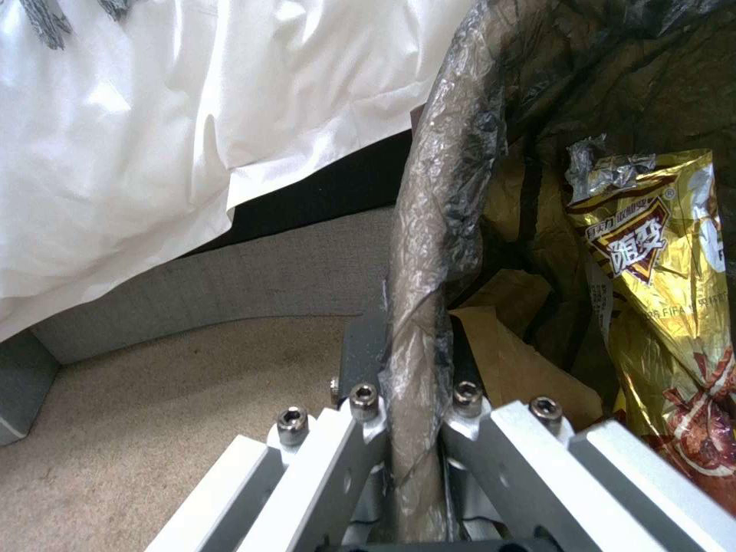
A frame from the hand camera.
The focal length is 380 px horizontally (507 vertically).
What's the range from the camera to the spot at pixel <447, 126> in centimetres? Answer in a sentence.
I'd estimate 11.2 cm.

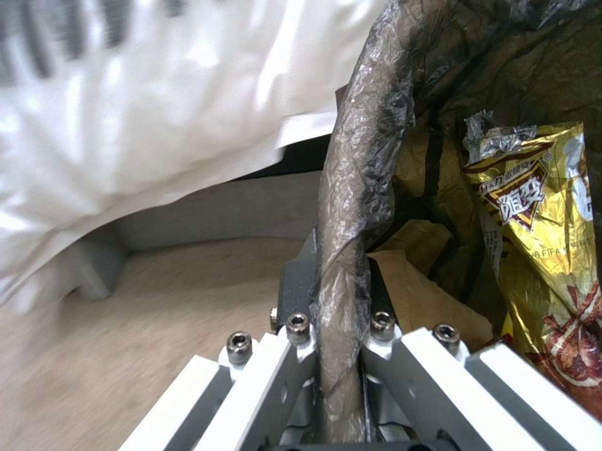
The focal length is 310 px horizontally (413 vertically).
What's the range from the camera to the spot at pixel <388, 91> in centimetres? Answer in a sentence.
I'd estimate 10.8 cm.

